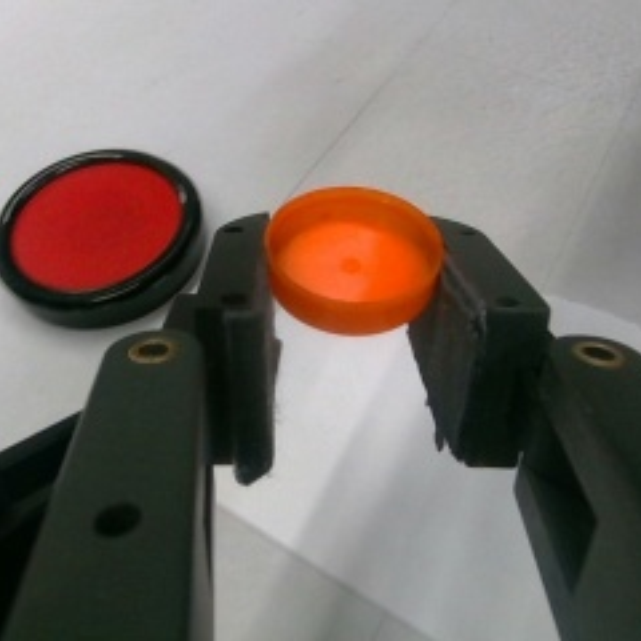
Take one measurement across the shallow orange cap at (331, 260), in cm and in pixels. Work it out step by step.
Real size ≈ 2.6 cm
Edge pixels: (268, 260), (442, 260)
Size in the image = 442 - 268 = 174 px
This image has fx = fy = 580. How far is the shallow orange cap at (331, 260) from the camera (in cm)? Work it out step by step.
Depth = focal length · real size / size in the image = 580 · 2.6 / 174 = 8.7 cm
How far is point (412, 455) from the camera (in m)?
0.158
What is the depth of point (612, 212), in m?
0.203
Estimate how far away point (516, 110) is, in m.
0.234
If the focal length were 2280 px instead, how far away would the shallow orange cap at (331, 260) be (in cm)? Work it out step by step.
Depth = focal length · real size / size in the image = 2280 · 2.6 / 174 = 34.1 cm
